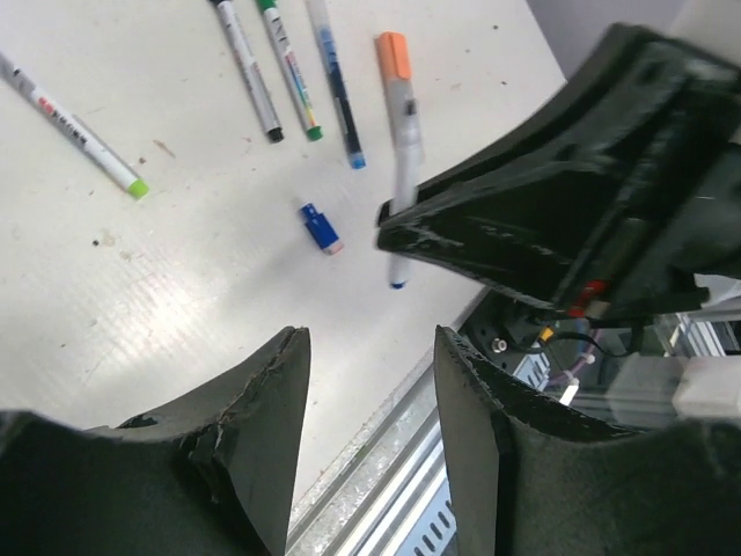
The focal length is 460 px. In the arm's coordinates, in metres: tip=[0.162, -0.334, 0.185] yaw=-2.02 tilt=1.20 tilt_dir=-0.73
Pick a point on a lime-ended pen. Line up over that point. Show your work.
Lime-ended pen: at (65, 122)
Where the gripper would land: (218, 361)
Error right in the picture ~ -0.099 m
Error up in the picture ~ 0.124 m
Picture right, in the arm's axes = (cos(yaw), sin(yaw)) = (cos(-2.02), sin(-2.02)) = (-0.434, -0.901)
Picture up, in the arm's axes = (-sin(yaw), cos(yaw)) = (0.901, -0.434)
Move = error right * picture right + error up * picture up = -0.099 * (-0.434, -0.901) + 0.124 * (0.901, -0.434) = (0.155, 0.035) m
Goal = tip + move = (0.162, -0.334) + (0.155, 0.035) = (0.317, -0.299) m
Distance to move = sqrt(0.155**2 + 0.035**2) = 0.159 m
Already lined up (within 0.02 m)? 0.159 >= 0.02, so no
